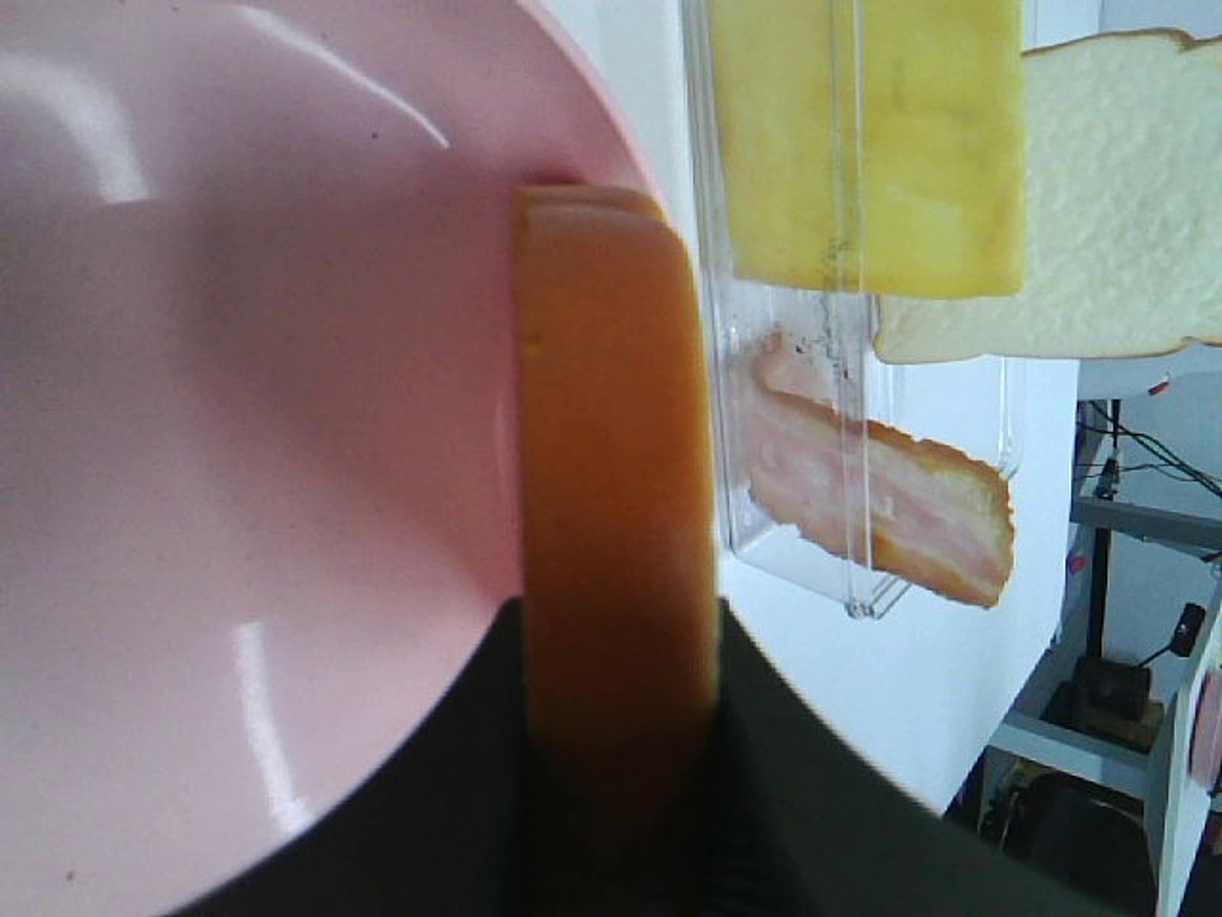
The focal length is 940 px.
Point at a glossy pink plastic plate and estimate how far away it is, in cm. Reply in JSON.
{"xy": [260, 491], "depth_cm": 17.1}
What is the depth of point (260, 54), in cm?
15.6
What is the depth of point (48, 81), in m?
0.134
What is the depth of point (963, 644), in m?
0.512
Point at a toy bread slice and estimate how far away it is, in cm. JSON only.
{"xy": [1121, 106], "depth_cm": 28.8}
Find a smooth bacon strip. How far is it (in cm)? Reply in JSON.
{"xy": [940, 505], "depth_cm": 24.6}
